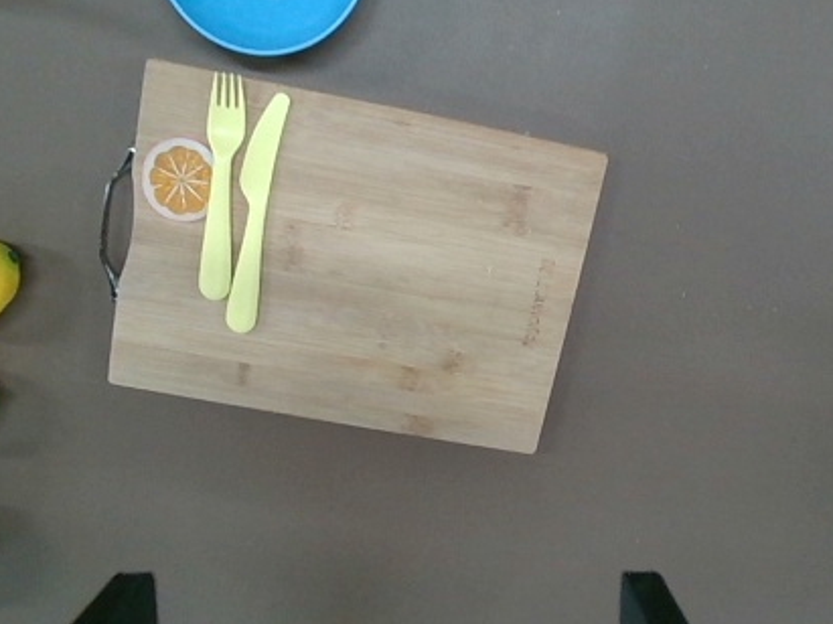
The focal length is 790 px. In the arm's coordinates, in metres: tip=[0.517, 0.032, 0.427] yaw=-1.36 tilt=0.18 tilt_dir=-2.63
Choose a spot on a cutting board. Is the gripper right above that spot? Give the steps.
Cutting board: pixel (426, 244)
Spot straight below the gripper: (393, 229)
Offset right in the image: about 0.024 m
Offset up in the image: about -0.011 m
Image right, in the arm's axes = (cos(yaw), sin(yaw)) = (cos(-1.36), sin(-1.36)) = (0.209, -0.978)
Image up, in the arm's axes = (-sin(yaw), cos(yaw)) = (0.978, 0.209)
Move = offset right * image right + offset up * image up = 0.024 * (0.209, -0.978) + (-0.011) * (0.978, 0.209) = (-0.006, -0.026) m
New position = tip + move = (0.517, 0.032) + (-0.006, -0.026) = (0.511, 0.006) m
Distance to move = sqrt((-0.006)^2 + (-0.026)^2) = 0.027 m
Lined up (within 0.02 m)? 0.027 >= 0.02, so no
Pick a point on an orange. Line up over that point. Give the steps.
Orange: pixel (179, 163)
Spot straight below the gripper: (393, 229)
Offset right in the image: about -0.148 m
Offset up in the image: about 0.052 m
Image right, in the arm's axes = (cos(yaw), sin(yaw)) = (cos(-1.36), sin(-1.36)) = (0.209, -0.978)
Image up, in the arm's axes = (-sin(yaw), cos(yaw)) = (0.978, 0.209)
Move = offset right * image right + offset up * image up = -0.148 * (0.209, -0.978) + 0.052 * (0.978, 0.209) = (0.020, 0.156) m
New position = tip + move = (0.517, 0.032) + (0.020, 0.156) = (0.537, 0.188) m
Distance to move = sqrt(0.020^2 + 0.156^2) = 0.157 m
Lined up before moving (within 0.02 m)? 0.157 >= 0.02, so no
